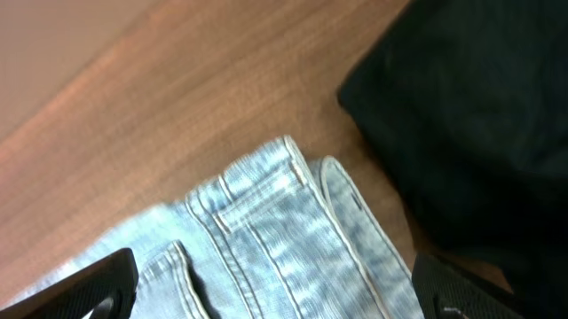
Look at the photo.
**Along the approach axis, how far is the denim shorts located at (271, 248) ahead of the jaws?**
7.7 cm

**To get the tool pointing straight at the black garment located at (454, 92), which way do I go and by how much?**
right 6.9 cm and up 4.8 cm

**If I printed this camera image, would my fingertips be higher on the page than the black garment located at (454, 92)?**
no

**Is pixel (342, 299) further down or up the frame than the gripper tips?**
down

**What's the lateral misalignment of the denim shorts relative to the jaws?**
left 0.7 cm

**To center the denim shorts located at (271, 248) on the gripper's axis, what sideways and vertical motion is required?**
left 0.7 cm and down 6.2 cm

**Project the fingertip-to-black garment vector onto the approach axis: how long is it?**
4.2 cm

